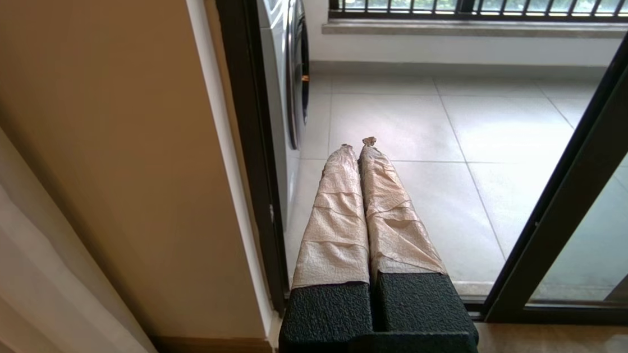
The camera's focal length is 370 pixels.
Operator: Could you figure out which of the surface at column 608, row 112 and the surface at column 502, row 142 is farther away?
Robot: surface at column 502, row 142
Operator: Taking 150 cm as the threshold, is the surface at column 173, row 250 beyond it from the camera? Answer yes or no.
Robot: No.
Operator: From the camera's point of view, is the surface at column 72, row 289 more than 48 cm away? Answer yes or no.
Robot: Yes.
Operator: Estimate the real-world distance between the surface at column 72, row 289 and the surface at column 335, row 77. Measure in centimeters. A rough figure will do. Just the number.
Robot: 180
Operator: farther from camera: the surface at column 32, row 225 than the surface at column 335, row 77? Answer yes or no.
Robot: No.
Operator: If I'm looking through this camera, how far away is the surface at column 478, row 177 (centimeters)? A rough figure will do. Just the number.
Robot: 154
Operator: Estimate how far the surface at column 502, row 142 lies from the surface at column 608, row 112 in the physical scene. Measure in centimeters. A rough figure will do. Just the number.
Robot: 127
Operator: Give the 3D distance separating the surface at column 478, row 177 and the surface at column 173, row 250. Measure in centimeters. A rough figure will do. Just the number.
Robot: 129
